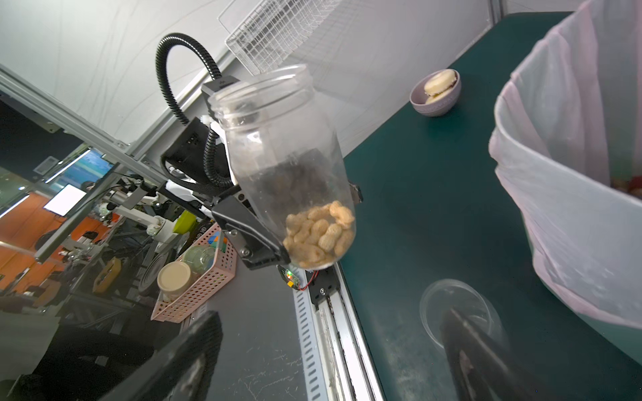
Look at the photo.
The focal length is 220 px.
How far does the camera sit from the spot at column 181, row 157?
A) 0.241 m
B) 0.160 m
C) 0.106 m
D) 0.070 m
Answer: A) 0.241 m
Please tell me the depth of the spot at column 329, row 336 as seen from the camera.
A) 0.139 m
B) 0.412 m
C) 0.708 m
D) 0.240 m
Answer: B) 0.412 m
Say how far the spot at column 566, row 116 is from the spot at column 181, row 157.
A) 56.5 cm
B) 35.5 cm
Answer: B) 35.5 cm
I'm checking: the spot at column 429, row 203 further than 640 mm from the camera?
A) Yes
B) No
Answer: B) No
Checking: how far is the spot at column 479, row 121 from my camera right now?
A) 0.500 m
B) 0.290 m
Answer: A) 0.500 m
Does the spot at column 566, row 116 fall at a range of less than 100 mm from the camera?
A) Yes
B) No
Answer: B) No
